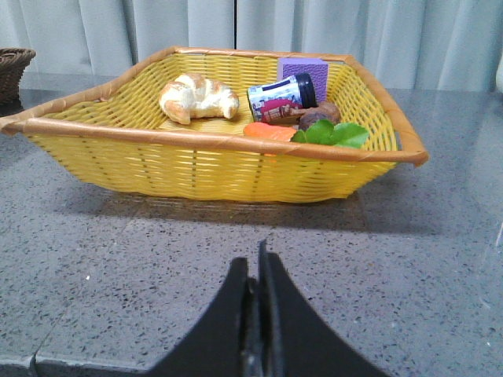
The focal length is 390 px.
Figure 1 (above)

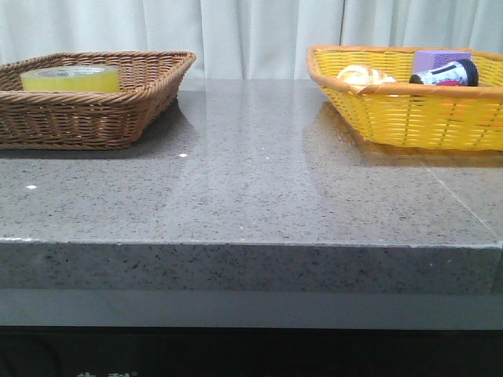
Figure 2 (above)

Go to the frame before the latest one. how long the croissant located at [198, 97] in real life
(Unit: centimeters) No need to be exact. It's 10 centimeters long.
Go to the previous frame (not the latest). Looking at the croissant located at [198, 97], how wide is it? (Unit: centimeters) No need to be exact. The croissant located at [198, 97]: about 6 centimeters.
